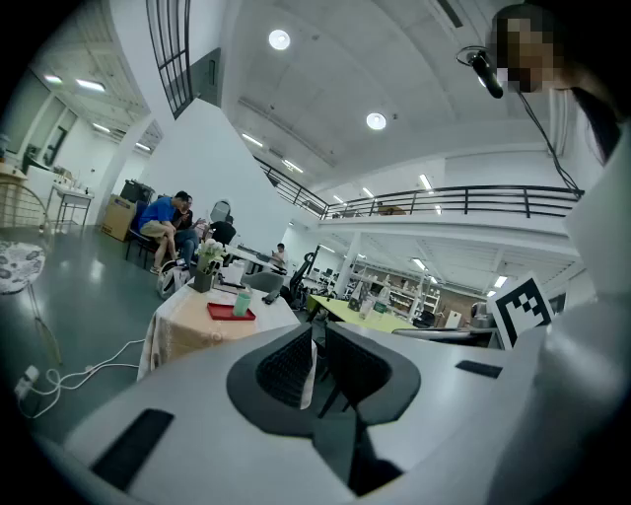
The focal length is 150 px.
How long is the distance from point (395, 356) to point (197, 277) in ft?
2.245

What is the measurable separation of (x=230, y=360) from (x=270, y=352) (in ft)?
0.066

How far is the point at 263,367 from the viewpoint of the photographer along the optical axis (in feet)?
0.192

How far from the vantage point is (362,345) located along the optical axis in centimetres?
7.0

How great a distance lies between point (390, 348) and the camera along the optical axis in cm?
6.5

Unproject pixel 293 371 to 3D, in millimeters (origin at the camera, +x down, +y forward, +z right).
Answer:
(72, 78, -11)

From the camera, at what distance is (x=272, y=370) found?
0.063 metres

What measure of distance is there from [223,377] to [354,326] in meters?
0.082

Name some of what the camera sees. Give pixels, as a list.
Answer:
- cup (243, 304)

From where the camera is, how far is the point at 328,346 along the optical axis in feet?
0.315

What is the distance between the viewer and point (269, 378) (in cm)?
6.0

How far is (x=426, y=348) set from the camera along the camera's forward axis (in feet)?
0.198

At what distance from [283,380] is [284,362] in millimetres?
12

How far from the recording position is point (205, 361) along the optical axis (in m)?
0.053

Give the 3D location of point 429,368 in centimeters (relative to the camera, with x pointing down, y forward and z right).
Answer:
(5.0, 4.6, 5.2)
